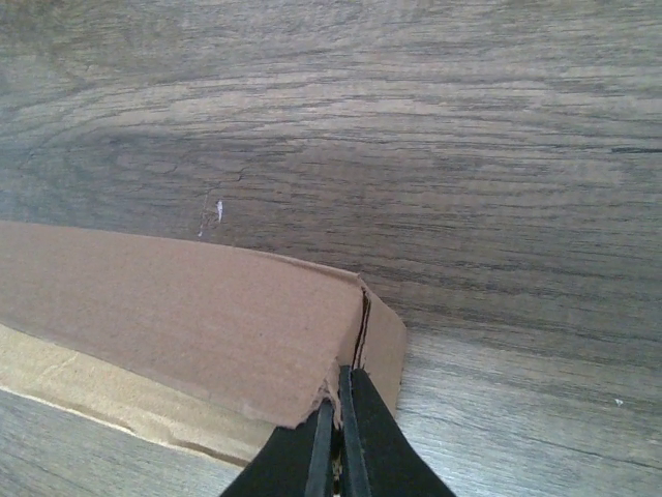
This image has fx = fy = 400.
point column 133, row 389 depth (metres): 0.099
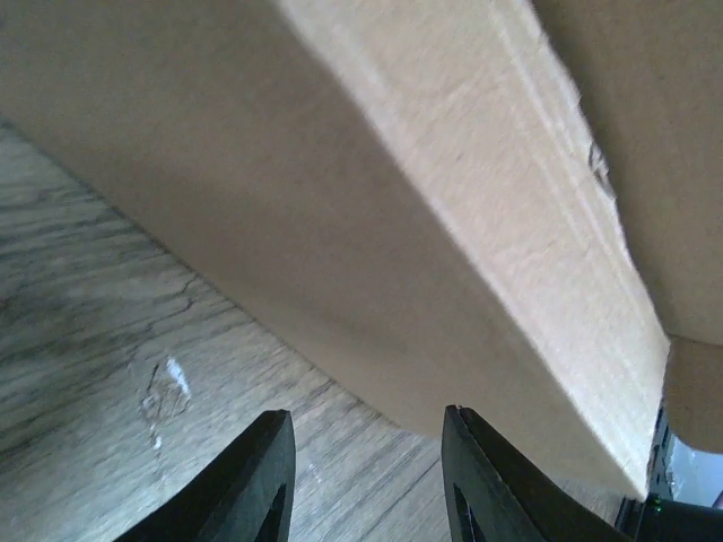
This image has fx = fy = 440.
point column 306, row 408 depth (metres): 0.153
